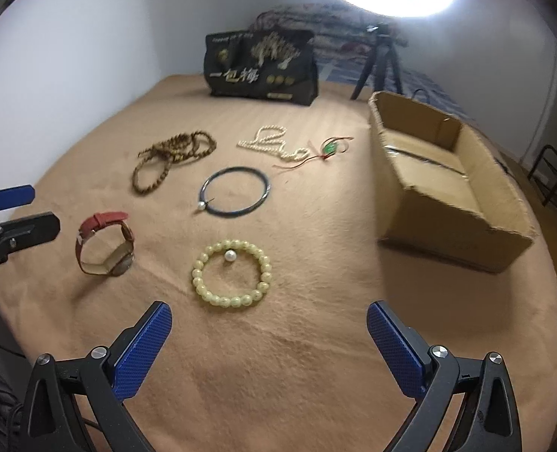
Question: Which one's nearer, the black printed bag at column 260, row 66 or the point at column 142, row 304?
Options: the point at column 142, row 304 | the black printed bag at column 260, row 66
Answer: the point at column 142, row 304

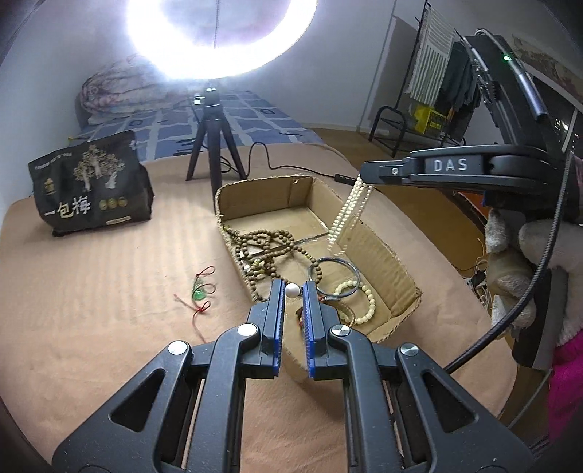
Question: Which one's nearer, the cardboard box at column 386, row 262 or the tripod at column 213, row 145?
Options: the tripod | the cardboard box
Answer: the cardboard box

